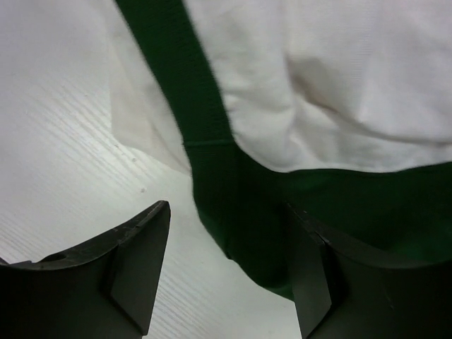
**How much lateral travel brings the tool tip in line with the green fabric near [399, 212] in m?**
0.102 meters to the right

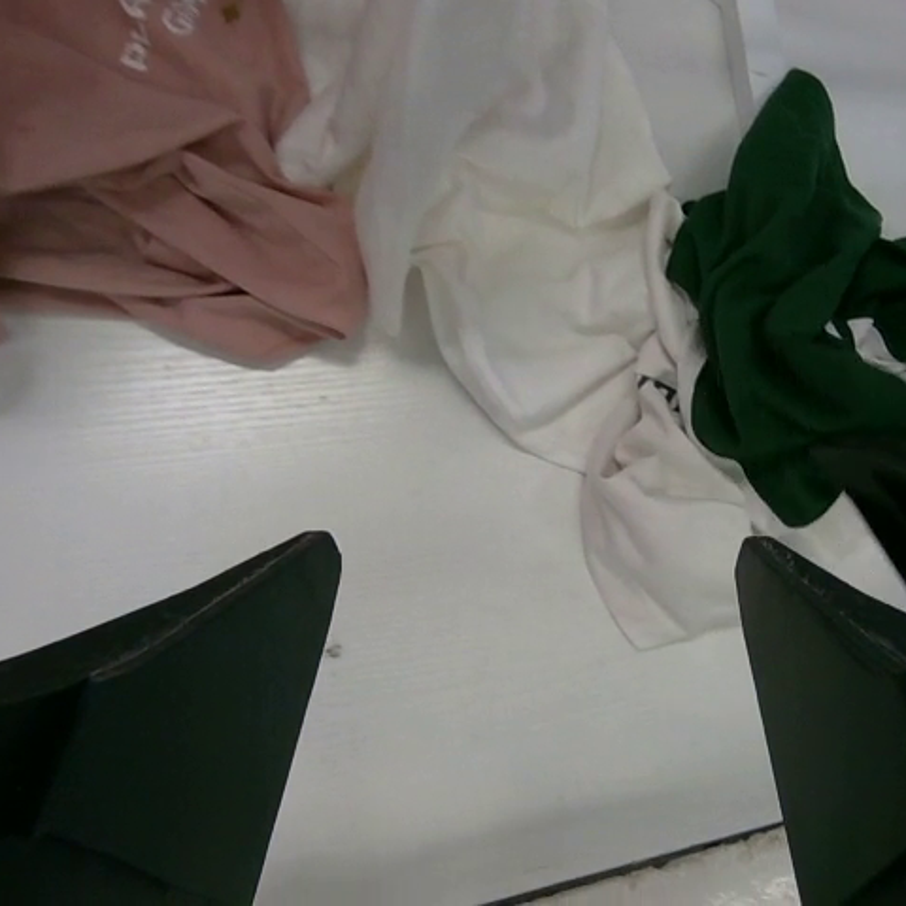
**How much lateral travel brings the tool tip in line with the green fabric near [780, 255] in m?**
0.115 meters to the right

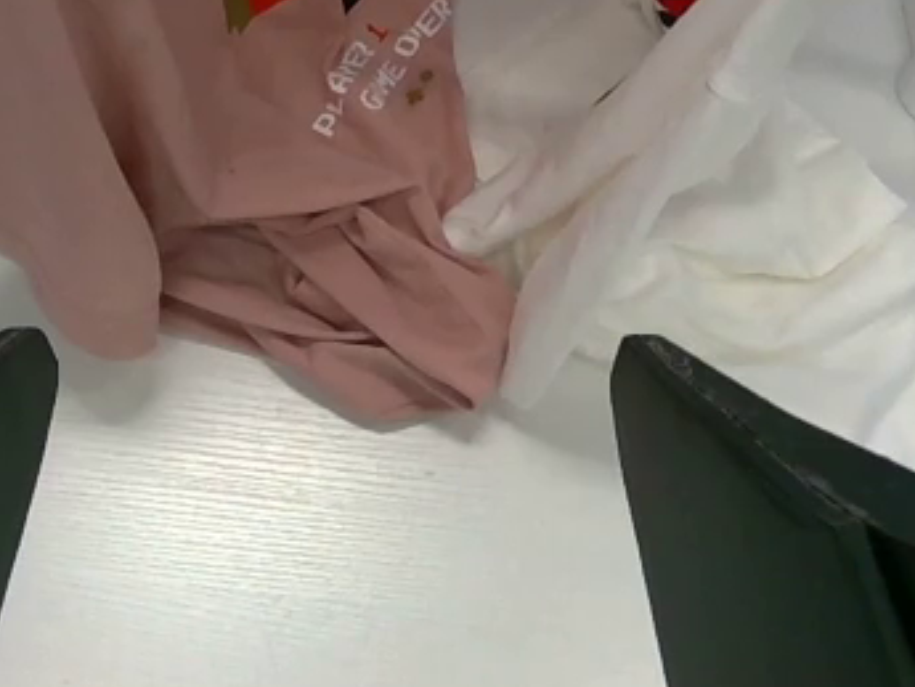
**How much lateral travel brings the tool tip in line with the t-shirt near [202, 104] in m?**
0.069 meters to the left

